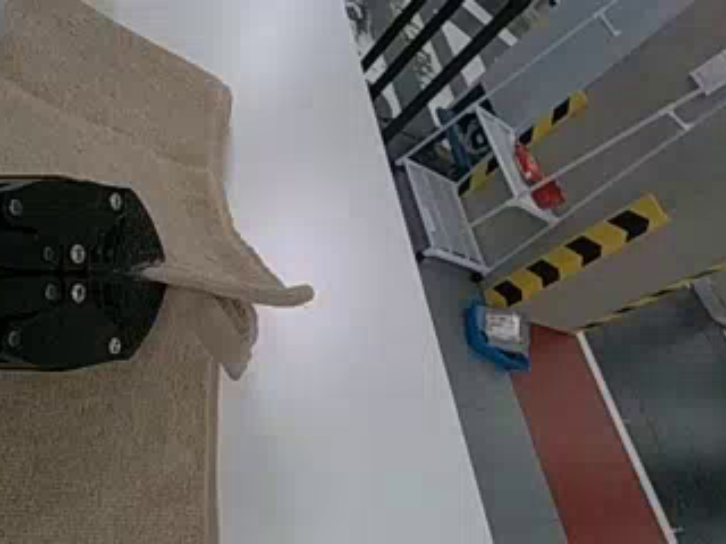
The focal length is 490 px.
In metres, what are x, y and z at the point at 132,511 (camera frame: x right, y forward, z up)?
(-0.116, 0.240, -0.121)

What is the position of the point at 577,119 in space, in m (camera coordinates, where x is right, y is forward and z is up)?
(0.943, 2.235, 0.679)

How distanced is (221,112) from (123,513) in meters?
0.317

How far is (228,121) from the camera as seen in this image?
425 mm

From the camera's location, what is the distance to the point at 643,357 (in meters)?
3.566

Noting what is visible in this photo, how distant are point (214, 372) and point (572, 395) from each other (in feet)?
8.421

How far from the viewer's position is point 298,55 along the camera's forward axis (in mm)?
618

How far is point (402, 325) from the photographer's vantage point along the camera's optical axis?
0.477 metres

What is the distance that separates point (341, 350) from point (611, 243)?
1.911m

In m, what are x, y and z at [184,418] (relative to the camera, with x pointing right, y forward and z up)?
(-0.102, 0.275, -0.084)

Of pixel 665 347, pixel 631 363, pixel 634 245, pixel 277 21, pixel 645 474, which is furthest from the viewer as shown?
pixel 665 347

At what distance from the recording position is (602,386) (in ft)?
9.235

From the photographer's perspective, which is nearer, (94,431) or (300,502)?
(94,431)

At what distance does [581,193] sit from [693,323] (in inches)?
149.46

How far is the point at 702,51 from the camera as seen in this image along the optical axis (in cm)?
190.3

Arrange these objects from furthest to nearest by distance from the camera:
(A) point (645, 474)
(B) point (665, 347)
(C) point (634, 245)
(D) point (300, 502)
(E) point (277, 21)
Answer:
(B) point (665, 347)
(A) point (645, 474)
(C) point (634, 245)
(E) point (277, 21)
(D) point (300, 502)

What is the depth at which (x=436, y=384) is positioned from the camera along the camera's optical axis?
0.466m

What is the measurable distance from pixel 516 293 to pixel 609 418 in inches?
37.62

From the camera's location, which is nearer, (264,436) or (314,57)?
(264,436)

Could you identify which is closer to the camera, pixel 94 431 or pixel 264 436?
pixel 94 431

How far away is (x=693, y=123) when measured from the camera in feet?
5.632

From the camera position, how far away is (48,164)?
293 millimetres

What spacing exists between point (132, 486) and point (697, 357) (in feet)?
17.286
